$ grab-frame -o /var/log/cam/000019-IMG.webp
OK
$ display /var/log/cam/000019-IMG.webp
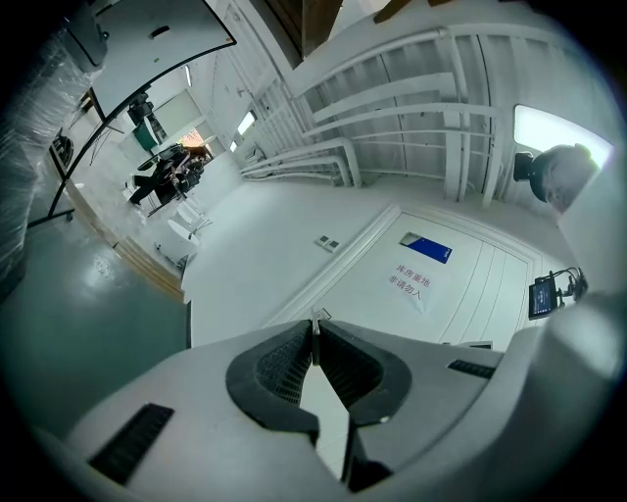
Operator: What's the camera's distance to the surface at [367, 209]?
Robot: Approx. 115.3 centimetres
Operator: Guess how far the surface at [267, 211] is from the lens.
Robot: Approx. 203.3 centimetres
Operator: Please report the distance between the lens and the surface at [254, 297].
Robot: Approx. 101.6 centimetres
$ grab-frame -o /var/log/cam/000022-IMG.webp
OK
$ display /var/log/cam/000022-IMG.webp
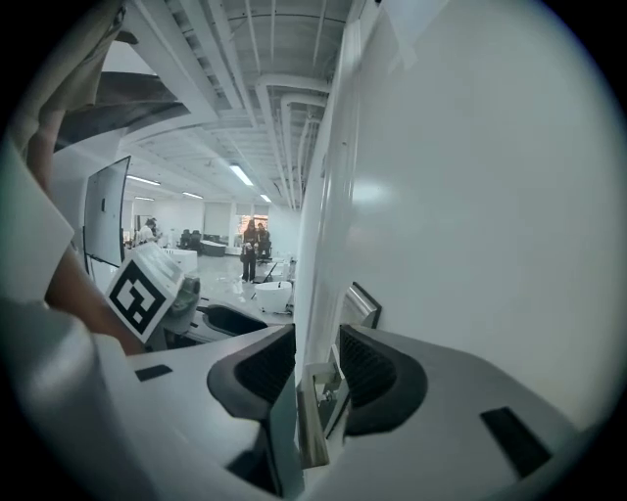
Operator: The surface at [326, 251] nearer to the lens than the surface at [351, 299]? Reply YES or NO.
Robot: NO
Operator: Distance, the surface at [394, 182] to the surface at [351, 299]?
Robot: Approx. 14.4 centimetres
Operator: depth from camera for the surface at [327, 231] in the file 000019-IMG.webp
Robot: Approx. 116.7 centimetres
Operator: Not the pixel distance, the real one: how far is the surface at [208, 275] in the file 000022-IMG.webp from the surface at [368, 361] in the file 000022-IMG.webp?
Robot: Approx. 447.7 centimetres
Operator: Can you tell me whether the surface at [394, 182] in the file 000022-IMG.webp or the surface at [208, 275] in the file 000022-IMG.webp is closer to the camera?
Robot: The surface at [394, 182] in the file 000022-IMG.webp
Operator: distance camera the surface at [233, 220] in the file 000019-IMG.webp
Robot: Approx. 250.3 centimetres
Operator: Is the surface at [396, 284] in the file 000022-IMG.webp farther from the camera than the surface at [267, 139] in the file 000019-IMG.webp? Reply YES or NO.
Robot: NO
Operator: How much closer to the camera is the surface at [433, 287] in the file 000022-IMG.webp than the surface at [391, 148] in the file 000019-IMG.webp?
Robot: 107.2 centimetres
